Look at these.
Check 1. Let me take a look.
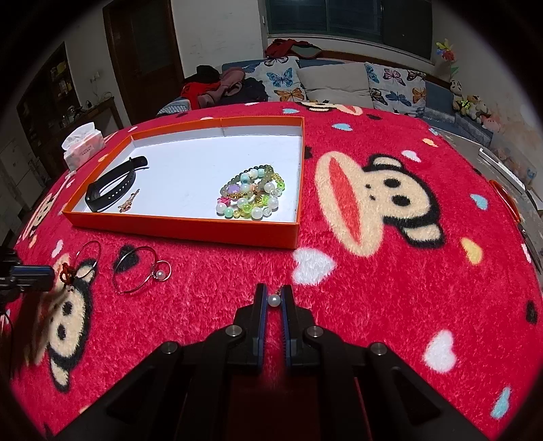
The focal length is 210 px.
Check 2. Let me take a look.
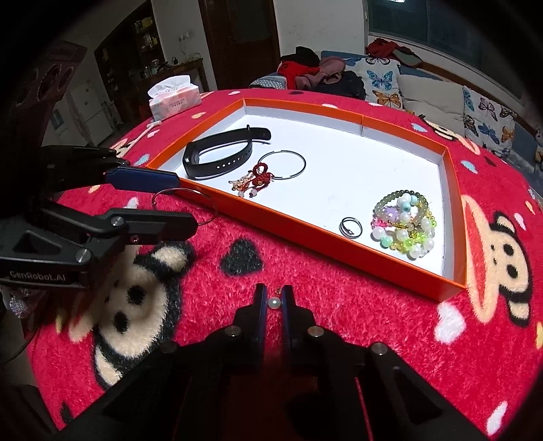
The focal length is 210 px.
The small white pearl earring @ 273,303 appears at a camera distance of 126 mm.
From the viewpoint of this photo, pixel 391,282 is 126 mm away.
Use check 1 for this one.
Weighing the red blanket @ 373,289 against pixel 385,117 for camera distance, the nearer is the red blanket @ 373,289.
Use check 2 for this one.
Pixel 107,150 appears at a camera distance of 123 mm.
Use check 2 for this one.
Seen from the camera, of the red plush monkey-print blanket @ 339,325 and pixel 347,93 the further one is pixel 347,93.
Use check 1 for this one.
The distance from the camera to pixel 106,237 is 176 mm.
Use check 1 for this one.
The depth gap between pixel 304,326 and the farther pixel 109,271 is 61 mm.
